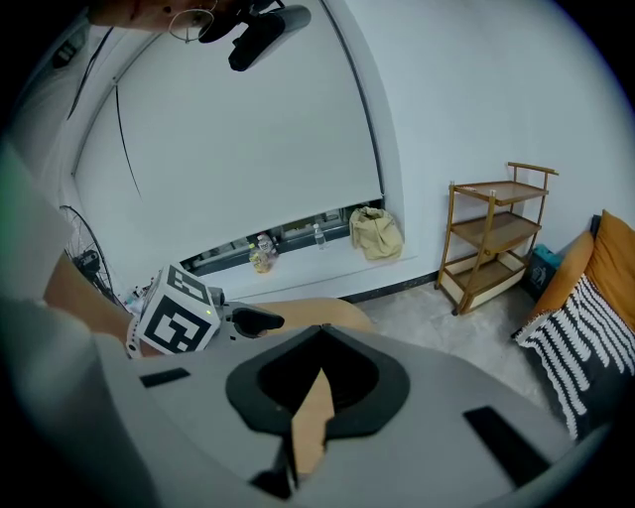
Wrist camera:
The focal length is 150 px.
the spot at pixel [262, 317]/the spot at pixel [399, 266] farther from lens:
the spot at pixel [399, 266]
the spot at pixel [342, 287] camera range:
92.6 centimetres
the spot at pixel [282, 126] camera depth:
65.1 centimetres
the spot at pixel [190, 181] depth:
73.7 centimetres
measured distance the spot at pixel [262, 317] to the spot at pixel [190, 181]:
105.6 centimetres
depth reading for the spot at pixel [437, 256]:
84.2 centimetres
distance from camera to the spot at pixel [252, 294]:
93.5 centimetres
